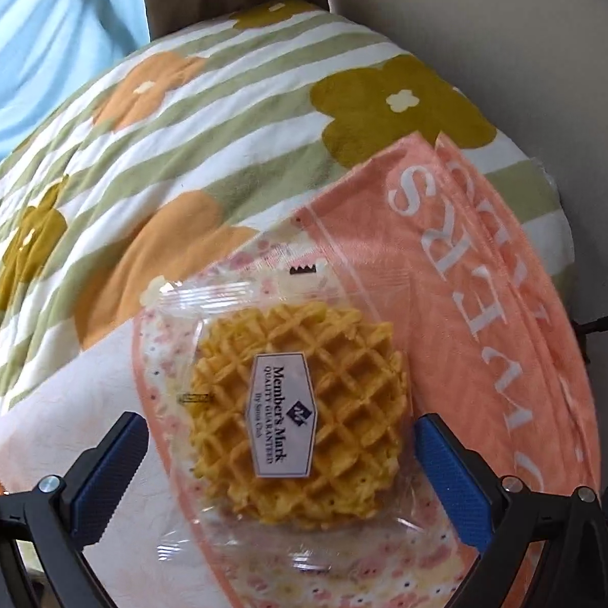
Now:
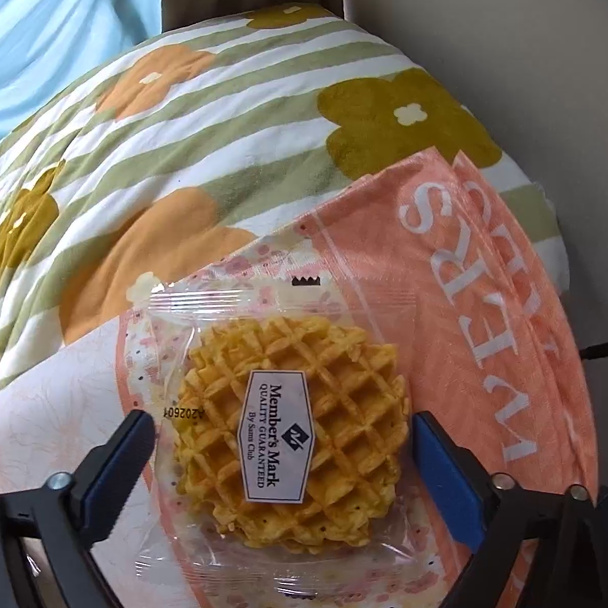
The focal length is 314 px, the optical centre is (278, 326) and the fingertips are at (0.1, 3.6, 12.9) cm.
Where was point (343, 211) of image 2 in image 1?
[335, 201]
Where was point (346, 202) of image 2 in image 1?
[337, 193]
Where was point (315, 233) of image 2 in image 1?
[310, 224]
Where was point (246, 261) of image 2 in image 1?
[248, 256]
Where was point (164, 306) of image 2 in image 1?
[173, 304]
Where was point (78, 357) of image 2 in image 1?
[95, 360]
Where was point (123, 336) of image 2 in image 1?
[138, 336]
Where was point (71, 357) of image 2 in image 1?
[89, 361]
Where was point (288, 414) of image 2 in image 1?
[291, 392]
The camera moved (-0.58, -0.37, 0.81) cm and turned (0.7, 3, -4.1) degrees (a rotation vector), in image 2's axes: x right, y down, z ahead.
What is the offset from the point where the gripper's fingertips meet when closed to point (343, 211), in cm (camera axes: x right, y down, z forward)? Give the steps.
Match in image 1: (335, 201)
Lens distortion: too large to triangulate
Estimated depth ≈ 13.4 cm
Right of the camera ≈ 2.9 cm
Down from the camera ≈ -5.2 cm
From the fingertips = (right, down, depth) − fingertips = (2.9, -5.2, 13.4) − (0.1, 3.6, 12.9) = (2.8, -8.8, 0.5) cm
Between the fingers? no
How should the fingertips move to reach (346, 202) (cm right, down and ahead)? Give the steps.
Match in image 1: (337, 193)
Lens distortion: small
With the camera's turn undone = (337, 193) rotated by (-0.7, -3, 4.1) degrees = (329, 203)
Shift in x = 329 − 346 = -17 px
Pixels from centre = 329 − 278 = 51 px
Depth = (focal length × move right − pixels from centre × move ahead) / shift = (314 × (-0.58) − 51 × 0.81) / (-17) = (-182.12 − 41.31) / (-17) = -223.43 / (-17) = 13.1 cm
Right of the camera ≈ 3.0 cm
Down from the camera ≈ -5.5 cm
From the fingertips = (right, down, depth) − fingertips = (3.0, -5.5, 13.1) − (0.1, 3.6, 12.9) = (2.9, -9.1, 0.2) cm
Between the fingers? no
